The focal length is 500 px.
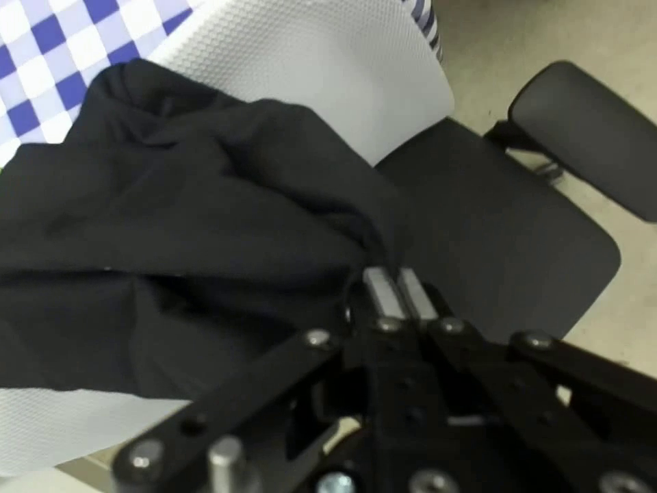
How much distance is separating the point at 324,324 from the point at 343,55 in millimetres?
234

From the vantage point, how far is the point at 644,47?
121.6 centimetres

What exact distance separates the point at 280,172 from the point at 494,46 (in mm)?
1247

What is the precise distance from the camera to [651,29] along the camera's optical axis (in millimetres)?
1208

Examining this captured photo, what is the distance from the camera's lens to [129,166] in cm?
20.5

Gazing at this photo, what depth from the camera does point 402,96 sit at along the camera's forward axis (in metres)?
0.494

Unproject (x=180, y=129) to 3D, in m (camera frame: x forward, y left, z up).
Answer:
(0.202, 0.061, 0.048)

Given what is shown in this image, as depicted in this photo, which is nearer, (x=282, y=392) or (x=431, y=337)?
(x=282, y=392)

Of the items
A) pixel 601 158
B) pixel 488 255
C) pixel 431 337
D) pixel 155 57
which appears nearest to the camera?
pixel 431 337

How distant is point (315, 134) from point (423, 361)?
114 mm

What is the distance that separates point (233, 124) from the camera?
0.646 feet

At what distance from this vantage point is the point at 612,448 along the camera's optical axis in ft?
0.272

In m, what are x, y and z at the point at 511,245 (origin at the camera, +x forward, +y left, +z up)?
(0.826, -0.292, 0.002)

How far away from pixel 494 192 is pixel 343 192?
26.84 inches

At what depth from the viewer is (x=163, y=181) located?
197mm

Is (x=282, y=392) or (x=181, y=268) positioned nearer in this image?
(x=282, y=392)

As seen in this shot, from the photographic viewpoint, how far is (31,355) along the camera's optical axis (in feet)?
0.692

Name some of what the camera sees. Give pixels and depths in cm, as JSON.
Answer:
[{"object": "cloth", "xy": [165, 226], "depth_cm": 19.3}]
